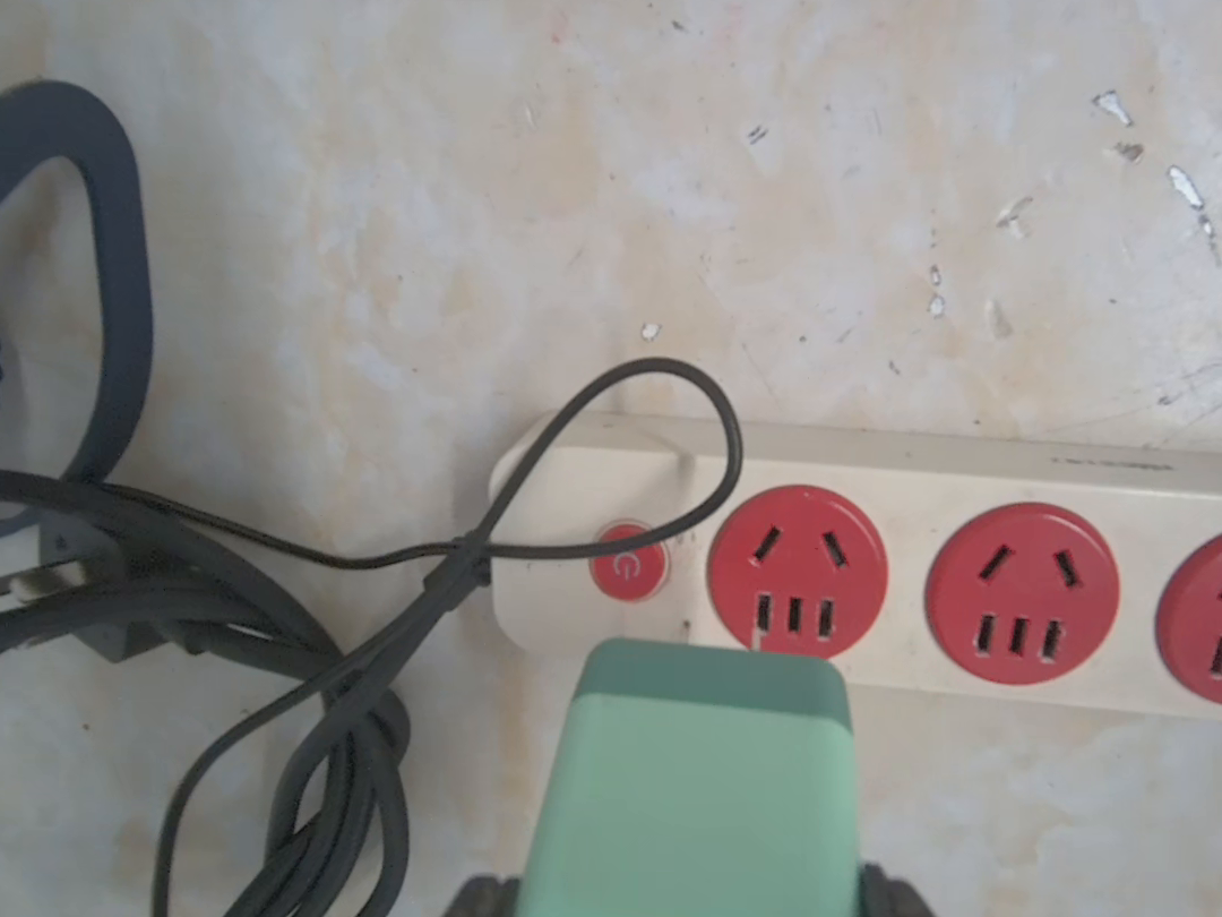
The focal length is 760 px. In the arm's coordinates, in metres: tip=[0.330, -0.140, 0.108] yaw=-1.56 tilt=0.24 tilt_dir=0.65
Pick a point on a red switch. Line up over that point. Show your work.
Red switch: pixel (628, 565)
Going straight down, the gripper lands at: (662, 895)
Offset right in the image ≈ -0.017 m
Offset up in the image ≈ 0.011 m
Image right, in the arm's axes = (cos(yaw), sin(yaw)) = (cos(-1.56), sin(-1.56)) = (0.011, -1.000)
Image up, in the arm's axes = (-sin(yaw), cos(yaw)) = (1.000, 0.011)
Move = offset right × image right + offset up × image up = -0.017 × (0.011, -1.000) + 0.011 × (1.000, 0.011) = (0.011, 0.017) m
New position = tip + move = (0.330, -0.140) + (0.011, 0.017) = (0.341, -0.123) m
Length of the move = √(0.011² + 0.017²) = 0.02025 m
Lined up to begin with (within 0.02 m)? 0.02025 ≥ 0.02, so no
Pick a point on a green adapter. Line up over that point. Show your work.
Green adapter: pixel (693, 782)
Going straight down, the gripper lands at: (662, 895)
Offset right in the image ≈ 0.003 m
Offset up in the image ≈ 0.013 m
Image right, in the arm's axes = (cos(yaw), sin(yaw)) = (cos(-1.56), sin(-1.56)) = (0.011, -1.000)
Image up, in the arm's axes = (-sin(yaw), cos(yaw)) = (1.000, 0.011)
Move = offset right × image right + offset up × image up = 0.003 × (0.011, -1.000) + 0.013 × (1.000, 0.011) = (0.013, -0.003) m
New position = tip + move = (0.330, -0.140) + (0.013, -0.003) = (0.343, -0.143) m
Length of the move = √(0.013² + (-0.003)²) = 0.013 m
Lined up to begin with (within 0.02 m)? 0.013 < 0.02, so yes
